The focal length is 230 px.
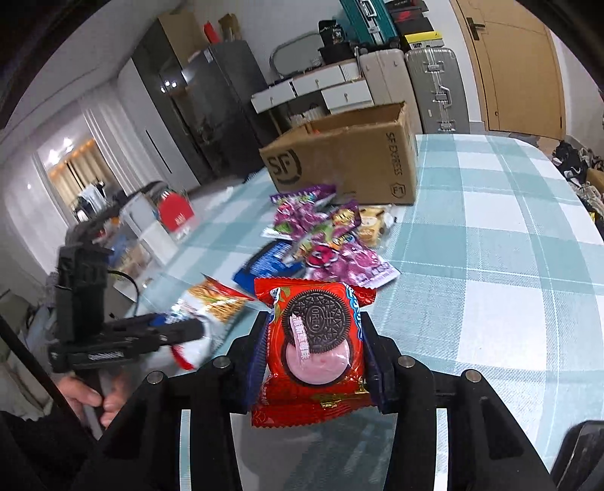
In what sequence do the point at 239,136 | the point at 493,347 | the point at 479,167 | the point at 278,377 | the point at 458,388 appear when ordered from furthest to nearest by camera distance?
the point at 239,136 > the point at 479,167 > the point at 493,347 > the point at 278,377 > the point at 458,388

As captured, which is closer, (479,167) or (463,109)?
(479,167)

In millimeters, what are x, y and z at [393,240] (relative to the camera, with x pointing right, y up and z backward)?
(84, 22, -229)

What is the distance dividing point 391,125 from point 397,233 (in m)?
0.115

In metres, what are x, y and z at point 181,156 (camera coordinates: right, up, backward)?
(-1.783, 1.417, -2.541)

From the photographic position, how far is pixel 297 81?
1.377 meters

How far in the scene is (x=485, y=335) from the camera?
126mm

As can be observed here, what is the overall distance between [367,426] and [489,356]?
94 mm

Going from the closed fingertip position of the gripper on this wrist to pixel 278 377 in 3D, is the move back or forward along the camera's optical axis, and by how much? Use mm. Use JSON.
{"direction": "back", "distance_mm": 44}

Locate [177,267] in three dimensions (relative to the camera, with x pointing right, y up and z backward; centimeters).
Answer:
(-24.5, -1.1, -37.2)

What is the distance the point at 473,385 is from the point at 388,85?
5.725 feet

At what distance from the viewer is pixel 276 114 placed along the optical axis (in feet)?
5.943

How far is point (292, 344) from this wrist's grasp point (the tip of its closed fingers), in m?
0.040

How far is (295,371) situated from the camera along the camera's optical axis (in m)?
0.085

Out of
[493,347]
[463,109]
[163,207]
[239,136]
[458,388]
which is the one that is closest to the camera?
[458,388]

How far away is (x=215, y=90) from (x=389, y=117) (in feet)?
7.227

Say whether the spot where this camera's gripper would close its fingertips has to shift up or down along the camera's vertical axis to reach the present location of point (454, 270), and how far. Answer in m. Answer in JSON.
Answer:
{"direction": "up", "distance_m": 0.029}

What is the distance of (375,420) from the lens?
0.388 ft

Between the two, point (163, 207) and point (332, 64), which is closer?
point (163, 207)

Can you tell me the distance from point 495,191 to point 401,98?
4.871ft

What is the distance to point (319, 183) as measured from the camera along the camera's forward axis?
29.8 centimetres

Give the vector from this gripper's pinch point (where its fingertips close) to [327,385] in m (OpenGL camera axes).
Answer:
(0.005, -0.012, 0.047)

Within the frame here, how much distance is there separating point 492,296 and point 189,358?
0.256 m

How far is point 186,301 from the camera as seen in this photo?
0.197 m

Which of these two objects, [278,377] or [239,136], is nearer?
[278,377]

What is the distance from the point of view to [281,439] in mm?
125

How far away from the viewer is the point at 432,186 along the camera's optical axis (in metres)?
0.274
